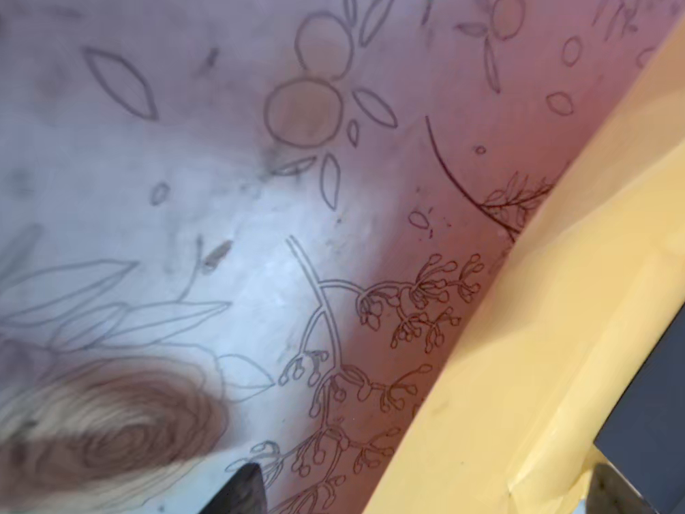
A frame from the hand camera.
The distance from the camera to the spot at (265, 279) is 88 mm.
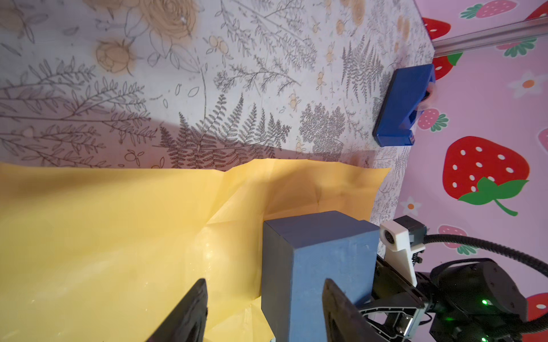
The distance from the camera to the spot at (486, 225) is 541 mm.
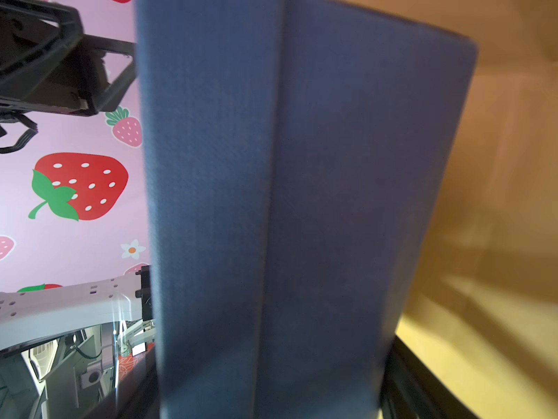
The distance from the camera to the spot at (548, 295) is 77 mm.
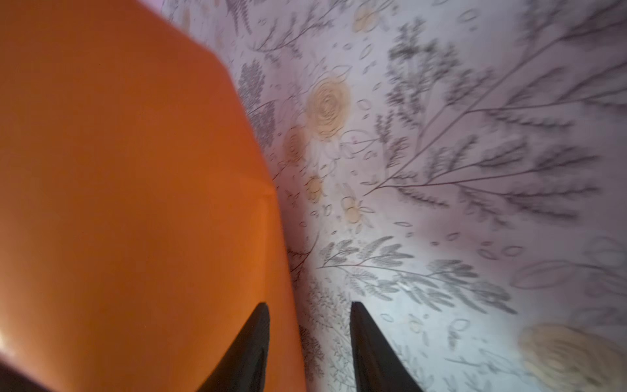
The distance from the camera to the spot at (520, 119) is 87 mm.
